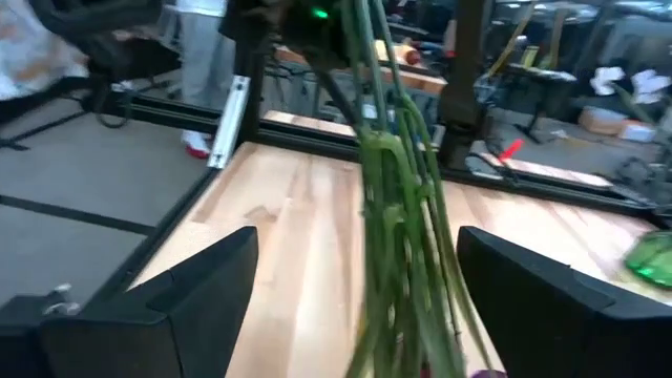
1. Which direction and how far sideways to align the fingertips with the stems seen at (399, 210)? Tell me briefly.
0.9 cm right, roughly.
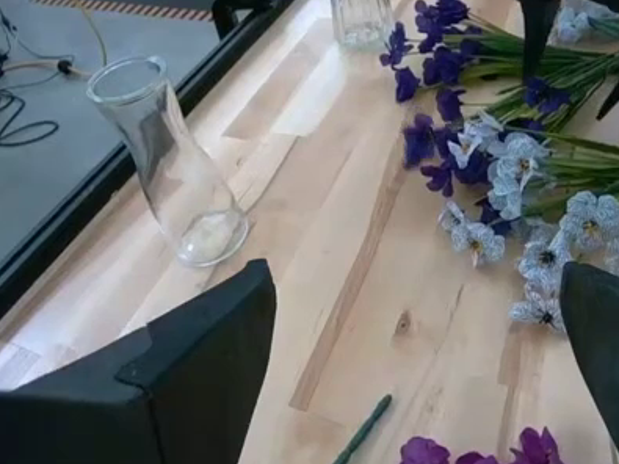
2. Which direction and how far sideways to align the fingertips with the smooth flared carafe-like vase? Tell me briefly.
13.9 cm left, roughly.
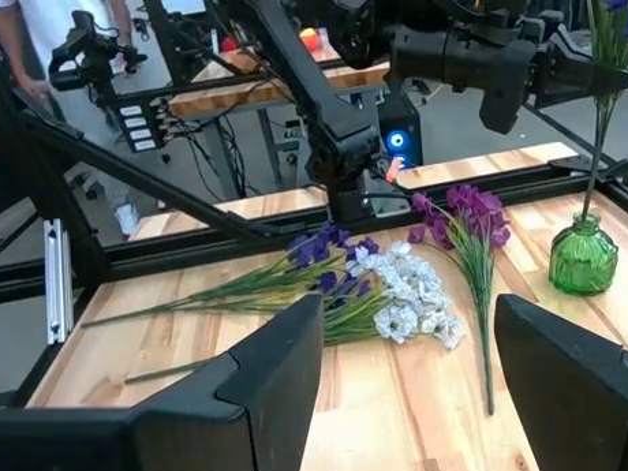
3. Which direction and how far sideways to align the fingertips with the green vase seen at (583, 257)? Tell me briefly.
20.0 cm right, roughly.
